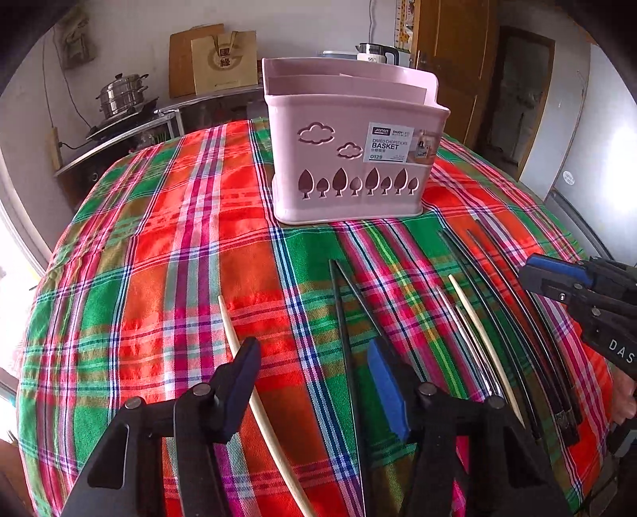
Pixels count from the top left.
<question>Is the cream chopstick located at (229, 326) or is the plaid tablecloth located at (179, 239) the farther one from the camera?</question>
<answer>the plaid tablecloth</answer>
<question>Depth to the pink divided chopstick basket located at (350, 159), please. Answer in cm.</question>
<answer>17.0 cm</answer>
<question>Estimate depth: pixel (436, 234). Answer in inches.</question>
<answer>8.0 in</answer>
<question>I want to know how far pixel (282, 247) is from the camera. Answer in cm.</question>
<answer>18.2 cm</answer>
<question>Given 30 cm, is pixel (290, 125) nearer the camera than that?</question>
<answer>yes</answer>
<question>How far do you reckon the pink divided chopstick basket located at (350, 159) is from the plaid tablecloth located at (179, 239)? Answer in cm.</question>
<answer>15.7 cm</answer>
